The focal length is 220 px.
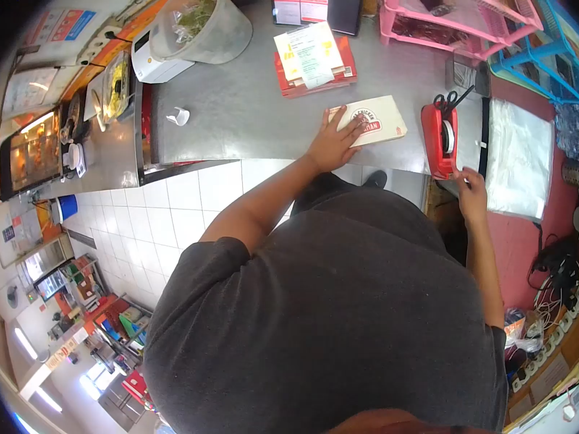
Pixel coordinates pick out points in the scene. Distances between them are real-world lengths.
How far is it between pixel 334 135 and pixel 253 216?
279mm

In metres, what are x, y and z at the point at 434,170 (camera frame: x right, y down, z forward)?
(0.375, -0.128, 0.484)

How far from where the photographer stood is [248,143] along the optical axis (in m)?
0.622

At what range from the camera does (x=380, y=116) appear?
0.459 metres

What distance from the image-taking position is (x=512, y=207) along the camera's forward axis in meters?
0.400

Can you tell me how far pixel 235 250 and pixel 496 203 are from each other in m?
0.663

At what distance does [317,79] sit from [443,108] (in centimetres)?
29.5

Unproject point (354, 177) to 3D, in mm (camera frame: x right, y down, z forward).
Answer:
(380, -234, 1254)

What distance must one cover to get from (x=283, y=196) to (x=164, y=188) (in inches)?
67.91

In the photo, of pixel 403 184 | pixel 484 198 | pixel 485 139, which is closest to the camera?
pixel 484 198

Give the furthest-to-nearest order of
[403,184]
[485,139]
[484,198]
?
[403,184], [485,139], [484,198]

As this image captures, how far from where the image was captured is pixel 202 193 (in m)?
1.637

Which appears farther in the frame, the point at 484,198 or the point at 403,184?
the point at 403,184

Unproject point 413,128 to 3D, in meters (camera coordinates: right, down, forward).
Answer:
(0.329, -0.245, 0.498)

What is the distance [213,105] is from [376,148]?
517 mm

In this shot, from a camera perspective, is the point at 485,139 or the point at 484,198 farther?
the point at 485,139

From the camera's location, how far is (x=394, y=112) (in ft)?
1.459

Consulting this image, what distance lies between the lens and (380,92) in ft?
1.637

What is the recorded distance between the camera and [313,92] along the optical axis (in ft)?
1.710

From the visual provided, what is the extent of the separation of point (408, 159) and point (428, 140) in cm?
8.0

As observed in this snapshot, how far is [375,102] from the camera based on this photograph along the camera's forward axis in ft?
1.494

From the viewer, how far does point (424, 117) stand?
45.8 cm
